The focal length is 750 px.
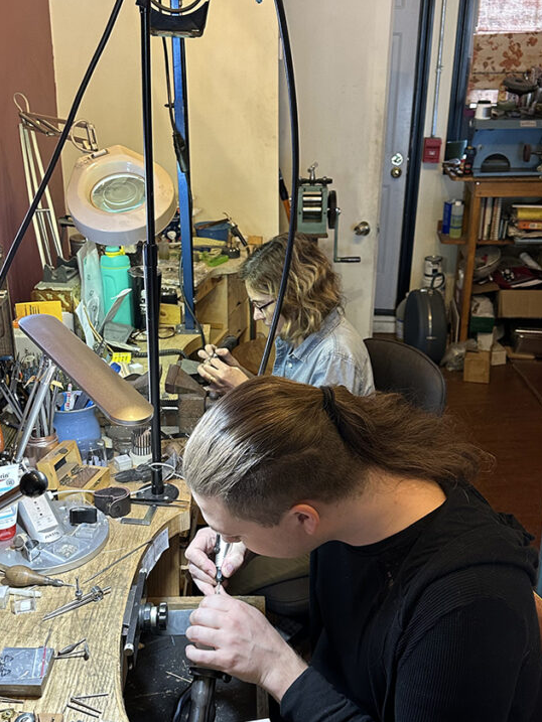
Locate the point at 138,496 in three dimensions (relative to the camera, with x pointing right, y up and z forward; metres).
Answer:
(-0.30, -0.31, 1.70)

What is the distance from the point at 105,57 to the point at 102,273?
130cm

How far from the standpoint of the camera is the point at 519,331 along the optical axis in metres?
4.46

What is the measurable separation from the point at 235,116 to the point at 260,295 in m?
1.65

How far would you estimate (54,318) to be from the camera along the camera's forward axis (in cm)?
138

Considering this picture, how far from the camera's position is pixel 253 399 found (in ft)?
3.54

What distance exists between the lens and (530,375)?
4260 mm

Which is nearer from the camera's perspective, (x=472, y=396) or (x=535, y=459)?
(x=535, y=459)

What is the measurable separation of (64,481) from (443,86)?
3.42 meters

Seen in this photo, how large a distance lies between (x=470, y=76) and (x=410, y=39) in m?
0.40

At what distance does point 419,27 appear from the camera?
13.6 feet

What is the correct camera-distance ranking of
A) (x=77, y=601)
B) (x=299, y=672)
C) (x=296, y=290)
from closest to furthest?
(x=299, y=672) → (x=77, y=601) → (x=296, y=290)

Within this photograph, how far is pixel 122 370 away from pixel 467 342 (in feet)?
8.69

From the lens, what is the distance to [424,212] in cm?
450

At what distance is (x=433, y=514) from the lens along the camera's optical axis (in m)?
1.09

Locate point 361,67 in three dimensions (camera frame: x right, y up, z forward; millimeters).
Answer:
(465, 1509, 3875)

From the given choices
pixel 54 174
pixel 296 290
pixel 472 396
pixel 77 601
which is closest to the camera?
pixel 77 601

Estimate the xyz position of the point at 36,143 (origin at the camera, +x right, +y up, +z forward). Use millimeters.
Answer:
(-879, 817, 2841)

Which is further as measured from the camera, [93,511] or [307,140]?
[307,140]

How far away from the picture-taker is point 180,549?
2035mm

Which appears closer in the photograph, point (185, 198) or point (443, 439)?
point (443, 439)

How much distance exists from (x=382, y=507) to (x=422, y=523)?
6cm

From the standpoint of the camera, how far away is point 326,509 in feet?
3.51
